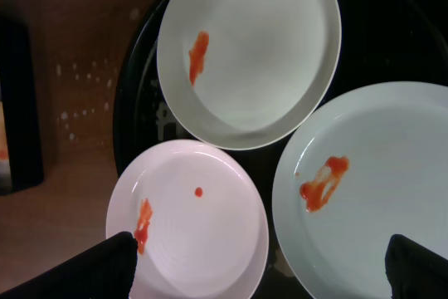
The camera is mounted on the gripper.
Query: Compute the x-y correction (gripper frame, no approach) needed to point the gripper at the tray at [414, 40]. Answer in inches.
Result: right by 4.7 in, then up by 2.4 in
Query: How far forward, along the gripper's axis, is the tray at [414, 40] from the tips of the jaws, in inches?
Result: 6.1 in
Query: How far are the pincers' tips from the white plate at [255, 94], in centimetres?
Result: 19.1 cm
